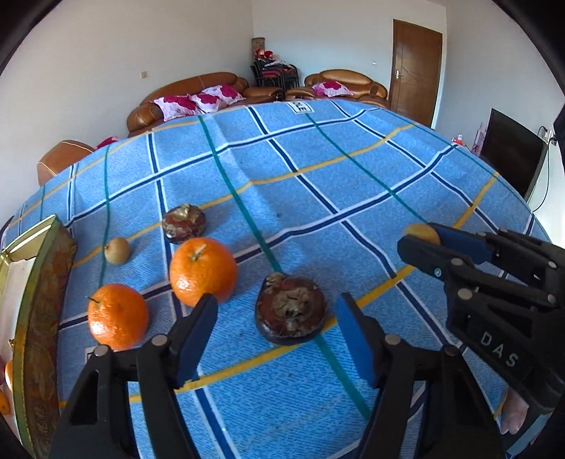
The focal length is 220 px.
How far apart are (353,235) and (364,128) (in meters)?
0.214

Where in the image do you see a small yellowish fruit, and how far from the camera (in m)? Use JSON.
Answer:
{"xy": [118, 250], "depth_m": 0.158}

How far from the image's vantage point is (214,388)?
0.100m

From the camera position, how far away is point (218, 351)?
117mm

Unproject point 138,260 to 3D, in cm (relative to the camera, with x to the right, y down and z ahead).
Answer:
(-12.6, 1.7, 16.8)

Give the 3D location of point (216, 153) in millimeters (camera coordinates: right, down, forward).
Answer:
(-75, -111, 250)

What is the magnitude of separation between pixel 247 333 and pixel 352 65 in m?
4.160

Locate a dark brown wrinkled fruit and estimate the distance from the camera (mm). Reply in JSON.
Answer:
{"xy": [290, 311], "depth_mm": 111}

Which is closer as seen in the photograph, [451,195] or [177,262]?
[177,262]

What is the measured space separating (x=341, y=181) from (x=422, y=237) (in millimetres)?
128

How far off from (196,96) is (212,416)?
270.0cm

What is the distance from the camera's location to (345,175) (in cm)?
23.1

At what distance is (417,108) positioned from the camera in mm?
2715

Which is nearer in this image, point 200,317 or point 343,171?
point 200,317

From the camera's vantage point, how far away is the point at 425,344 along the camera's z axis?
108mm

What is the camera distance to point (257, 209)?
0.198 m

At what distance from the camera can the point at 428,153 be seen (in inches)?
8.70

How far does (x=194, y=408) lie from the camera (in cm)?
9.0

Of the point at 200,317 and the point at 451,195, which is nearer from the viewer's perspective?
the point at 200,317
